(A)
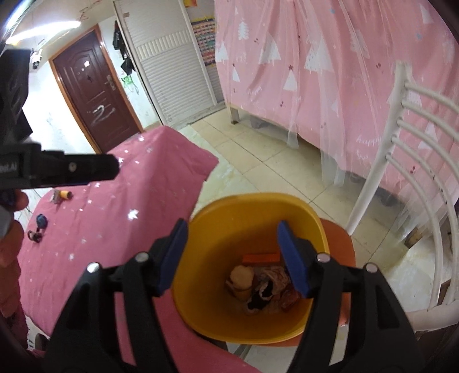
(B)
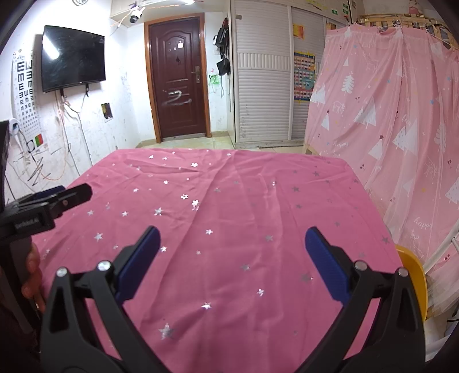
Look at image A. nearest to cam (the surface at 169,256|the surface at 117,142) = the surface at 169,256
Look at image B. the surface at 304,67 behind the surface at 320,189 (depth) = 1.56 metres
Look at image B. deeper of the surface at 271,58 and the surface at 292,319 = the surface at 271,58
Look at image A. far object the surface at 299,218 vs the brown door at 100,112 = the brown door at 100,112
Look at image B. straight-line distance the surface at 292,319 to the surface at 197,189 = 0.20 metres
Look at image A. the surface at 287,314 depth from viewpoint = 0.27 metres
